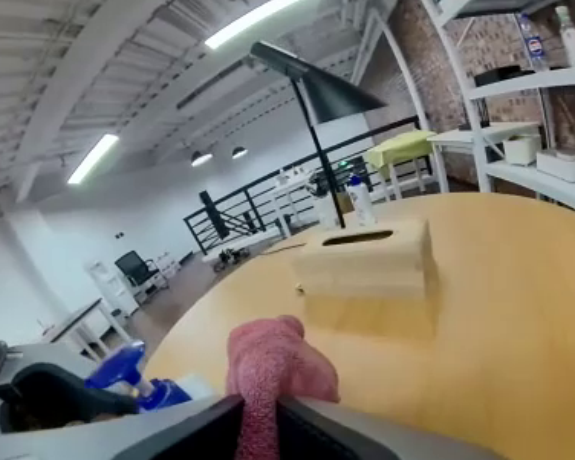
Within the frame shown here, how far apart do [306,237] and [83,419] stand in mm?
709

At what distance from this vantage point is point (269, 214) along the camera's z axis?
4.054m

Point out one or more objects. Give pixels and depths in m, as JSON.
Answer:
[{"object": "red cloth", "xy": [265, 373], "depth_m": 0.090}]

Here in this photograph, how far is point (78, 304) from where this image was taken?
268.2 cm

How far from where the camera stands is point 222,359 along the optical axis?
0.349 metres

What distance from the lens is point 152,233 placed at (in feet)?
14.764

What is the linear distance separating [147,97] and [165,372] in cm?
407.3

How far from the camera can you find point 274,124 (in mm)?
5501

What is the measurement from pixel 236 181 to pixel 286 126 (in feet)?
5.835

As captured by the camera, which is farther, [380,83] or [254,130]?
[254,130]

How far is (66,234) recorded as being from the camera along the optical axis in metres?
2.920

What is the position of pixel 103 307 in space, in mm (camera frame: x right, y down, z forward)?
(-1880, 716, 1825)

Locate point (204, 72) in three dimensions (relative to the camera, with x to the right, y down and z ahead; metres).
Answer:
(-1.129, -2.338, 3.036)

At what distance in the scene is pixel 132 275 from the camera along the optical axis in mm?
3558

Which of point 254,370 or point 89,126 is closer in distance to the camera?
point 254,370

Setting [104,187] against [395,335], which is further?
[104,187]

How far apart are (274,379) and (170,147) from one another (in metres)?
5.847

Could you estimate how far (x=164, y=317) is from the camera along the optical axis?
103.42 inches
